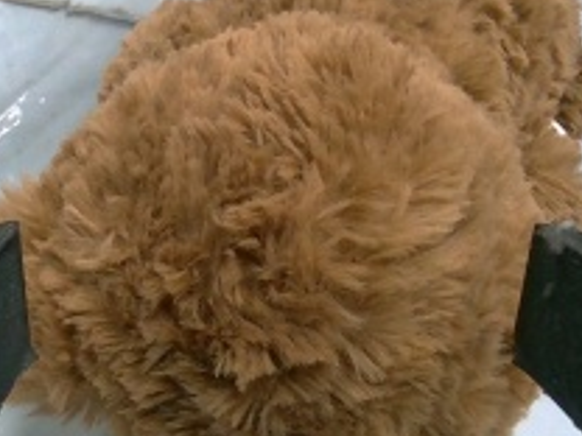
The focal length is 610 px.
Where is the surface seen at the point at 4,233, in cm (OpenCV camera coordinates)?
(-4.3, 0.2, 8.7)

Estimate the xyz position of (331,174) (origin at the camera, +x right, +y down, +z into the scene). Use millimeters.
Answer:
(7, -8, 112)

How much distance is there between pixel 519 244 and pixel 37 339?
99mm

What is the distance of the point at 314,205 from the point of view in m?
0.109

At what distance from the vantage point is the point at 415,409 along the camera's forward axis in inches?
4.57

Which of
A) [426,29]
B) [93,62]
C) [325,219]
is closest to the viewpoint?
[325,219]

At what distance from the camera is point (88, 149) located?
123 millimetres

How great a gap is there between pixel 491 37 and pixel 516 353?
0.321 ft

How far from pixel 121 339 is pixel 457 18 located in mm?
120

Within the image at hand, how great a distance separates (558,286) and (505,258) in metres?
0.015

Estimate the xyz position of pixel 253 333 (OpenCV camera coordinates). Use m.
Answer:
(-0.007, 0.021, 0.108)

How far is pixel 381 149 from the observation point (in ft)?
0.389

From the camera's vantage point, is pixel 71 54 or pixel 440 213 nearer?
pixel 440 213

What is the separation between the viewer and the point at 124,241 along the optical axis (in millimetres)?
121

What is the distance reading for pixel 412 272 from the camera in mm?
112

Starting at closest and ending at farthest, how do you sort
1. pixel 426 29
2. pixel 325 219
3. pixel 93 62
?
pixel 325 219, pixel 426 29, pixel 93 62

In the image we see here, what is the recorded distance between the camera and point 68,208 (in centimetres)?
12.0

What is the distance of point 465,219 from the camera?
0.393ft

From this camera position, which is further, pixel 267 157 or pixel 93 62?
pixel 93 62

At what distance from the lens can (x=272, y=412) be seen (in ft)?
0.370
